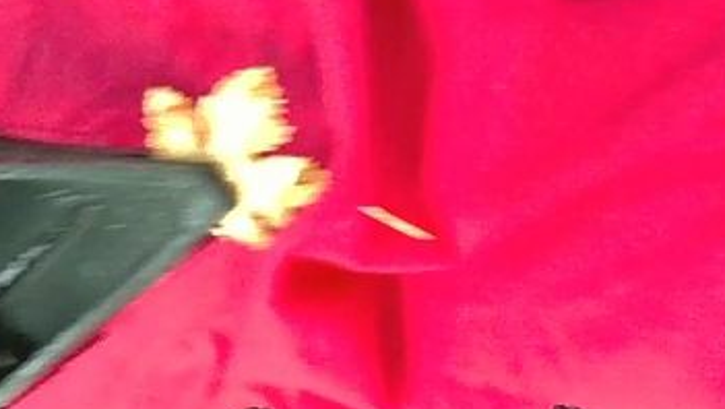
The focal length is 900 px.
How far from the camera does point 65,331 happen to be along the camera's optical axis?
235 mm

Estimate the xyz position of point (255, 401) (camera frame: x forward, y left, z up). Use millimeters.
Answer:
(304, 36, -68)

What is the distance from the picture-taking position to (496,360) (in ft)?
0.860

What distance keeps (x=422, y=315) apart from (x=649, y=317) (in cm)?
7.0

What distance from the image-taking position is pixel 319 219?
9.87 inches

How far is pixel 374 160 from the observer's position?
0.256 meters

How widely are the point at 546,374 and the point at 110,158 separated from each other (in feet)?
0.438

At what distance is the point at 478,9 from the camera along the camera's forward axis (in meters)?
0.250

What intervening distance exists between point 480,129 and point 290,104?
2.52 inches

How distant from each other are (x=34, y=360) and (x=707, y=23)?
191 millimetres

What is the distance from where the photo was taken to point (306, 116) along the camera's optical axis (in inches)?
11.11

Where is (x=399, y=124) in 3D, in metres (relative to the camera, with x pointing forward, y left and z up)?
(0.260, -0.011, 0.022)

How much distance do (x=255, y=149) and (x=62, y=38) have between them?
0.466ft

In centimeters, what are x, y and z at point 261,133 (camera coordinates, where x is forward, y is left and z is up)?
(21.9, 2.4, 1.6)

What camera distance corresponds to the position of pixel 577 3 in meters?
0.237

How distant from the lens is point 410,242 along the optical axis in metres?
0.259

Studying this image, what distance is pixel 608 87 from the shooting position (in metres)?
0.235

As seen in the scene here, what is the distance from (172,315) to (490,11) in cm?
15.7
